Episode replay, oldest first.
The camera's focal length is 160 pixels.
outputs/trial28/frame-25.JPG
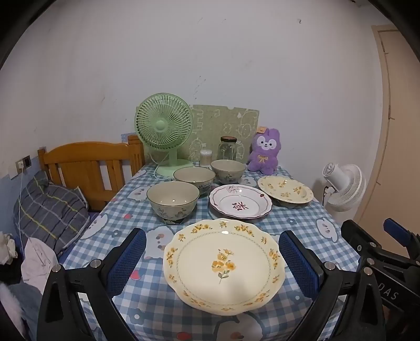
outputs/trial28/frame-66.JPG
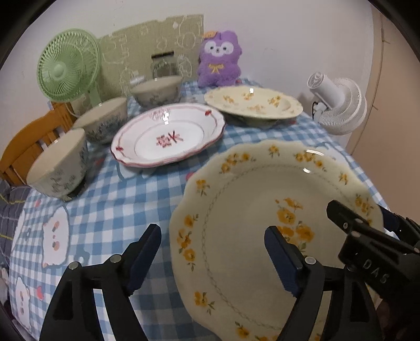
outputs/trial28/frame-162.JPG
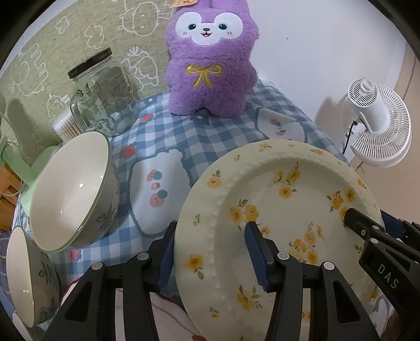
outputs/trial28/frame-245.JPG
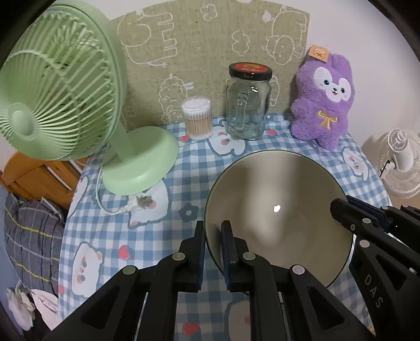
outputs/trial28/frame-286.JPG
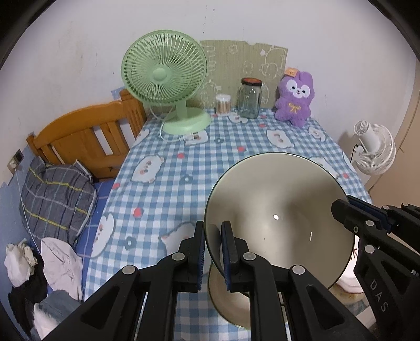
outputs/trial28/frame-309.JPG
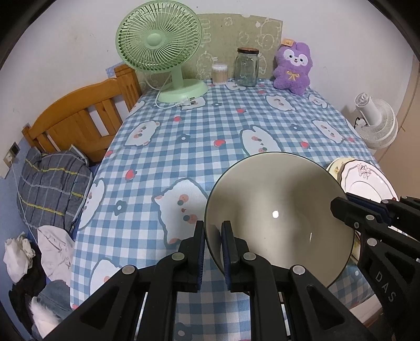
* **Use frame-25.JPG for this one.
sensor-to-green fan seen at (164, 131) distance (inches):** 20.1
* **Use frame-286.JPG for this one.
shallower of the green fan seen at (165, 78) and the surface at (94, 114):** green fan seen at (165, 78)
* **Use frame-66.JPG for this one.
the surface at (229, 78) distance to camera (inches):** 16.3
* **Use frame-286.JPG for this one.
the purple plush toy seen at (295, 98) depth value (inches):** 17.7
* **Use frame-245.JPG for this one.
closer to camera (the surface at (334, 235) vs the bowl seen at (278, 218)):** surface at (334, 235)
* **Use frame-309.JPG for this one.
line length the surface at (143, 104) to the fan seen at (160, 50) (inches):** 8.5
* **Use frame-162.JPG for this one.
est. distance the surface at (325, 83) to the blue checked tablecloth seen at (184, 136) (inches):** 18.8
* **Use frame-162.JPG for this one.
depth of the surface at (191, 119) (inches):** 8.6
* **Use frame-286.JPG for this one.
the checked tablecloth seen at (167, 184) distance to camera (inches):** 14.0
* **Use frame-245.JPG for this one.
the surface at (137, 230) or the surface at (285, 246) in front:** surface at (285, 246)
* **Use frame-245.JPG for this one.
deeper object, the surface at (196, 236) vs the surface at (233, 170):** surface at (233, 170)
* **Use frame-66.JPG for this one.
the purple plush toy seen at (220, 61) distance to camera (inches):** 14.8
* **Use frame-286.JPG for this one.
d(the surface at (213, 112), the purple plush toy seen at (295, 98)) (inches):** 12.2
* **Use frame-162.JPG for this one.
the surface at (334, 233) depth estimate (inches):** 4.8
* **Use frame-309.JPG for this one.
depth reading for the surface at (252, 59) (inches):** 15.4
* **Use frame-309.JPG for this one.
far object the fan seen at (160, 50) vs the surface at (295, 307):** fan seen at (160, 50)
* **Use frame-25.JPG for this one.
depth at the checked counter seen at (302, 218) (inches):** 16.2
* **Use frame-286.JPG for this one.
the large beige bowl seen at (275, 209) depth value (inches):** 6.1
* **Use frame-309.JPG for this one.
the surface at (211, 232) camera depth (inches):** 4.4
